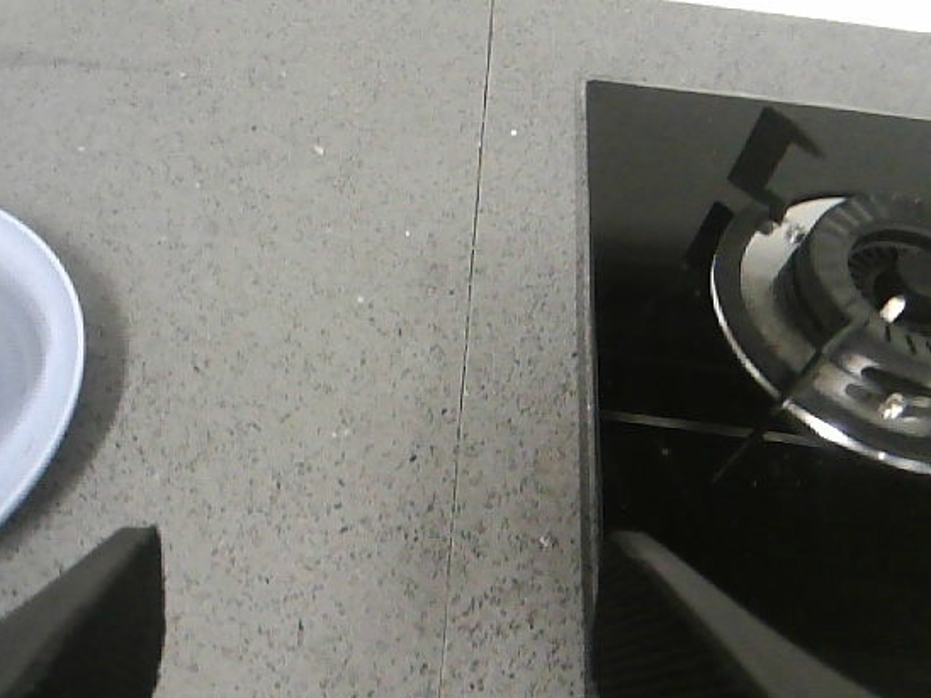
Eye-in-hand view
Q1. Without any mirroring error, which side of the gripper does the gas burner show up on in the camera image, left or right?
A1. Right.

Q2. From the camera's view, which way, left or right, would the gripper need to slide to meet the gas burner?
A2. Right.

